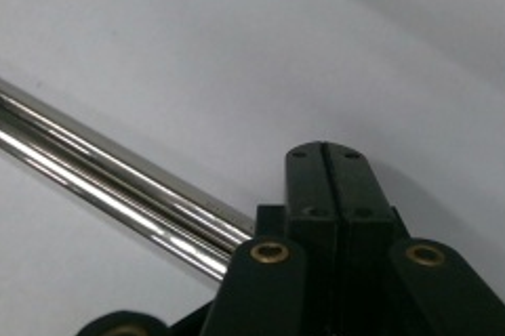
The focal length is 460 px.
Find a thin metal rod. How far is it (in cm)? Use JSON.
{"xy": [196, 227], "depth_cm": 9.3}
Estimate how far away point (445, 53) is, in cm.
12.1
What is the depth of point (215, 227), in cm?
9.3
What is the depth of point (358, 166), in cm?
8.8
